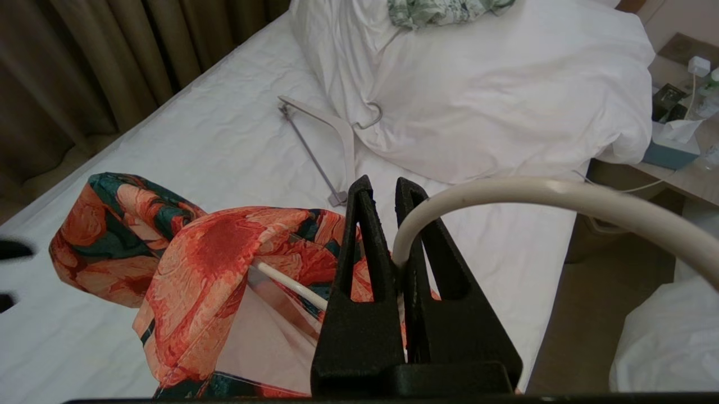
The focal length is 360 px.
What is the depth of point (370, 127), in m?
1.02
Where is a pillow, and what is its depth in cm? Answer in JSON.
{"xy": [478, 90], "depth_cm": 88.8}
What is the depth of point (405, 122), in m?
0.96
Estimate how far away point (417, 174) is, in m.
1.02
